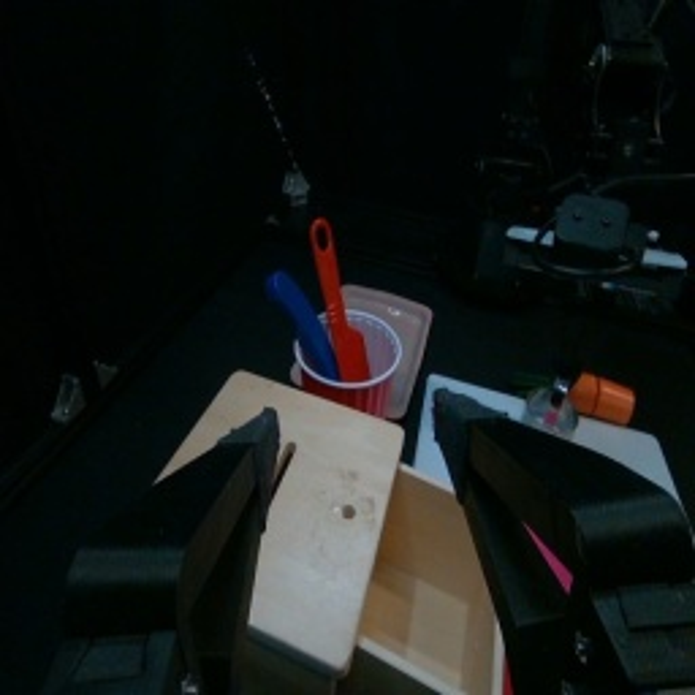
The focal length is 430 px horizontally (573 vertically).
### How far away from the viewer does the spot at pixel (134, 384) sit in centimetres? A rough figure will do.
approximately 50 centimetres

### Guess how far the wooden box seen at (332, 530) is from the lens. Report lengths in centimetres. A rough figure will do.
approximately 25 centimetres

### What is the direct line distance between the wooden box seen at (332, 530) and the spot at pixel (101, 357) in centimetres? A rough figure will do.
approximately 36 centimetres

### Pick the farther one: the spot at pixel (381, 343) or the spot at pixel (242, 365).
the spot at pixel (242, 365)

### Checking: how far is the spot at pixel (33, 636) from my camera right now in centimetres? A rough figure will do.
approximately 31 centimetres

### i need the depth for the spot at pixel (256, 253)
Report lengths in centimetres. A rough figure will do.
approximately 74 centimetres

### Which has the lower depth value, the spot at pixel (101, 357) or the spot at pixel (606, 582)?
the spot at pixel (606, 582)

